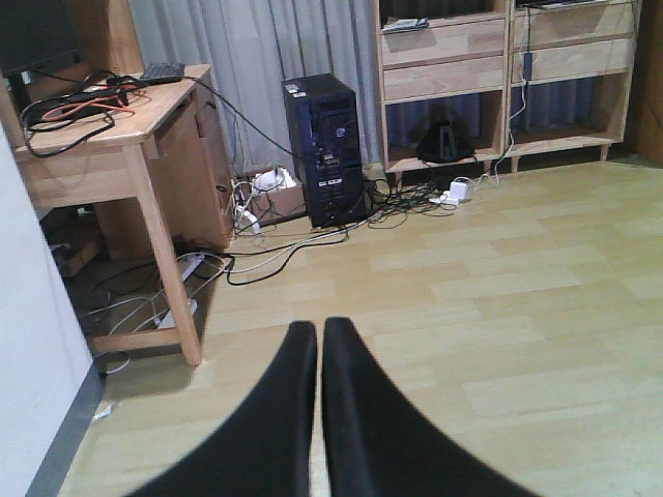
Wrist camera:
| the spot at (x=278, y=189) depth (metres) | 2.42 |
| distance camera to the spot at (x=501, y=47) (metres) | 2.33 |
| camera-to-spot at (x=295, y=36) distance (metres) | 2.61 |
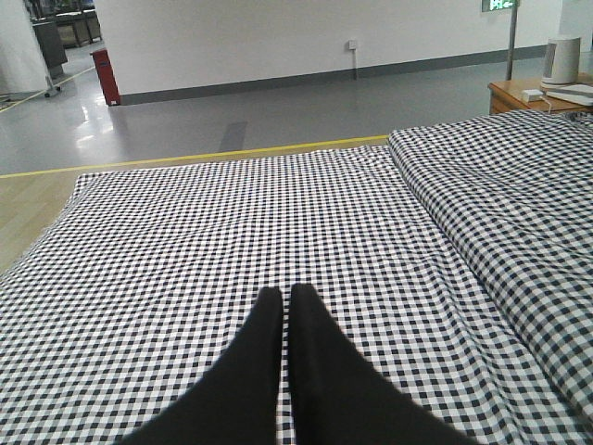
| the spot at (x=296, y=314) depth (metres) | 0.10 |
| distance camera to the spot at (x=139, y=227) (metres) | 1.12 |
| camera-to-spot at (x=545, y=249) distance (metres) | 0.75 |
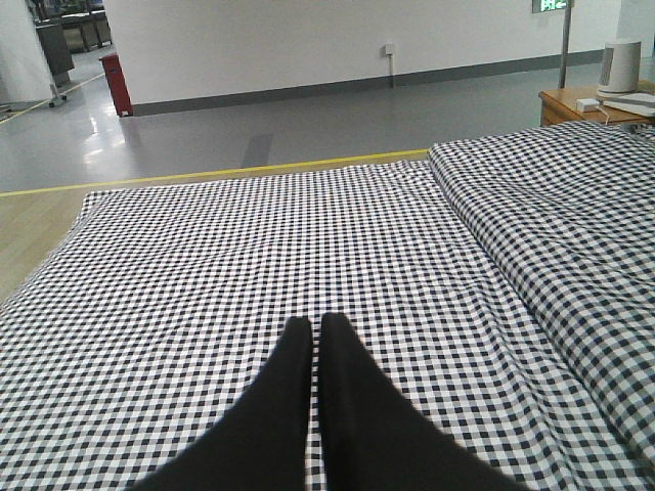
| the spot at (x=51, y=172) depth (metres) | 3.43 |
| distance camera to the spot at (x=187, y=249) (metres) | 1.11 |
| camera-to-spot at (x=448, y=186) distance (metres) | 1.20 |
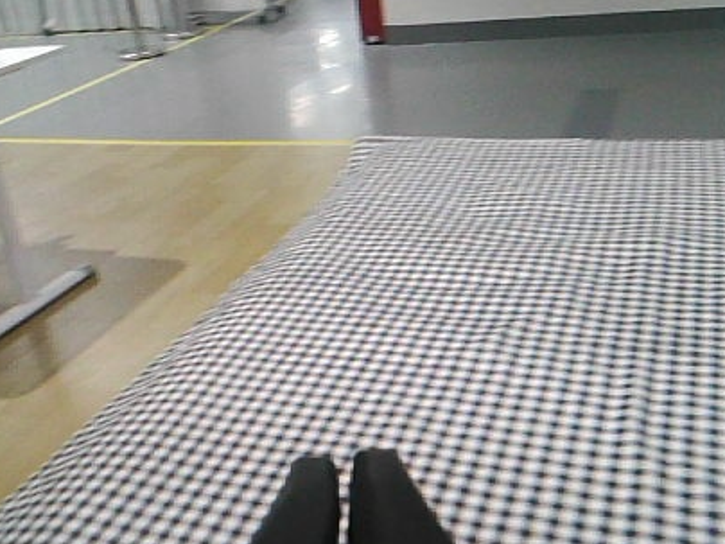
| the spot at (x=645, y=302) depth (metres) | 0.98 |
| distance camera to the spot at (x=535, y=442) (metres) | 0.79 |
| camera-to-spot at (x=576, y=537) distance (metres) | 0.68 |
